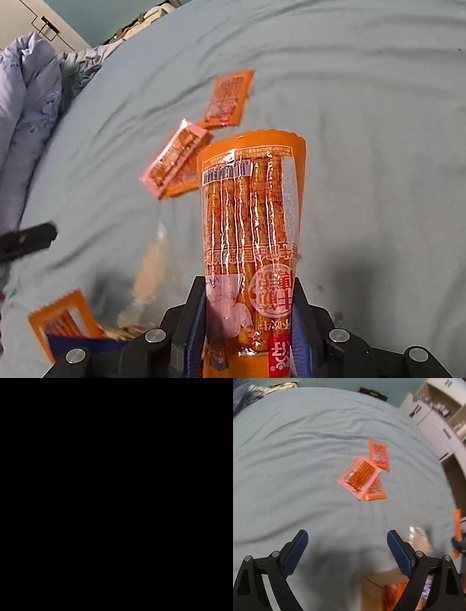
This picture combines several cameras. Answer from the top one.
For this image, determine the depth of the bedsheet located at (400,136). about 0.227 m
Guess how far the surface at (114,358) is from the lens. about 0.068 m
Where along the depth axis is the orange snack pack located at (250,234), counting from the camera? about 0.100 m
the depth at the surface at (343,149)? about 0.252 m
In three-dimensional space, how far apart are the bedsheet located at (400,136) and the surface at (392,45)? about 0.161 m
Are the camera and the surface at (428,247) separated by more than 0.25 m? no
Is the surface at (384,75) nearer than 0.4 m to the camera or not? yes
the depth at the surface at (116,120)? about 0.534 m
